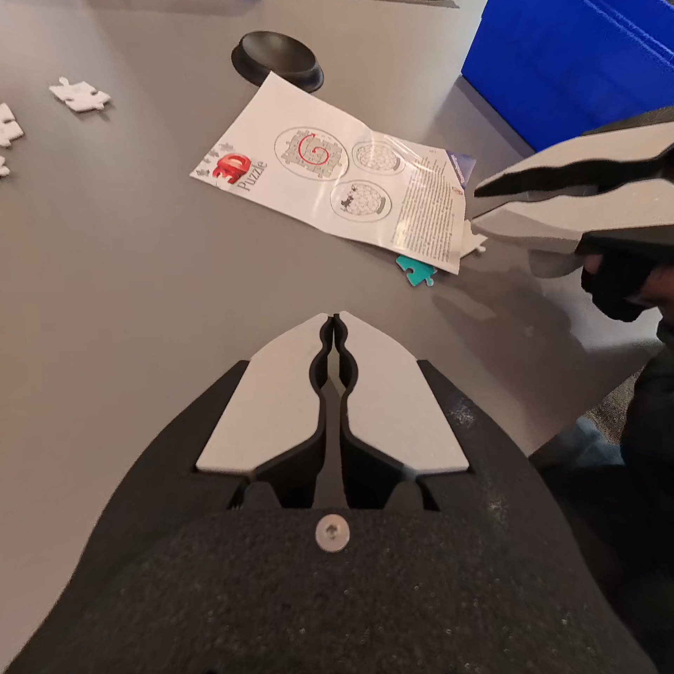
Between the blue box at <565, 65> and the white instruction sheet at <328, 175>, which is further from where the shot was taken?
blue box

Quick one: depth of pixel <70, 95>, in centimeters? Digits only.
20.9

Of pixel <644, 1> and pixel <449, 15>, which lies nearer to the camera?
pixel <644, 1>

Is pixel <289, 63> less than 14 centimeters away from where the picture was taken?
no

